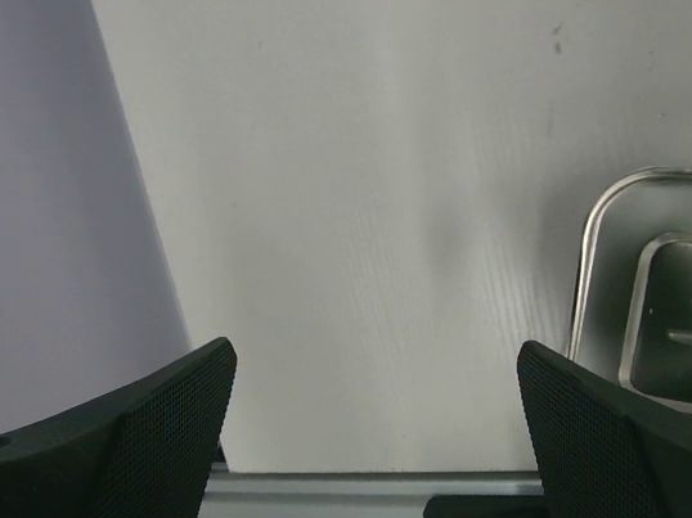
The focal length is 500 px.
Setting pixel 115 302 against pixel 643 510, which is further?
pixel 115 302

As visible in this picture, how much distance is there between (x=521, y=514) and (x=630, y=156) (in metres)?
0.221

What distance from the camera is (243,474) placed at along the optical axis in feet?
1.292

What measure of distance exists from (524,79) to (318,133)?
12.2 centimetres

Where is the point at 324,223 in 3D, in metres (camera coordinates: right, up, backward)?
(-0.013, 0.022, -0.320)

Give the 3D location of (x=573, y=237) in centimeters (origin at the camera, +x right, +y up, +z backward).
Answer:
(12.1, 1.2, -26.1)

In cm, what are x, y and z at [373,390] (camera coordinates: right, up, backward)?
(1.8, -8.7, -32.9)

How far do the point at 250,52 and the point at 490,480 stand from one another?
30.8cm

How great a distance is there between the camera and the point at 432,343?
1.002 feet

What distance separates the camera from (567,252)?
0.864 feet

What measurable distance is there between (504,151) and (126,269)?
0.976 feet

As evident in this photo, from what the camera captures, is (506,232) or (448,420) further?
(448,420)

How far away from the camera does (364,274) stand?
316 millimetres

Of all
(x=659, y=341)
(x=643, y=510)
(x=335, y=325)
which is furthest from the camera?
(x=335, y=325)

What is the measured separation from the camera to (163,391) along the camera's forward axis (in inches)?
4.07

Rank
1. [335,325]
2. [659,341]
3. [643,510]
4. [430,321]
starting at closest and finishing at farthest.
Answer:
[643,510]
[659,341]
[430,321]
[335,325]

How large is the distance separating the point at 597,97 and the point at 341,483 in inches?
11.63

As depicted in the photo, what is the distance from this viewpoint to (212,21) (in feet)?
1.069

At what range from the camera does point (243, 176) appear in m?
0.338

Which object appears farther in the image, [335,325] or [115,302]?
[115,302]

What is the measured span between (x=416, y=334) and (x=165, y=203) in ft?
0.666

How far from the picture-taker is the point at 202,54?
0.334m

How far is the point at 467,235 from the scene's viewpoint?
284mm
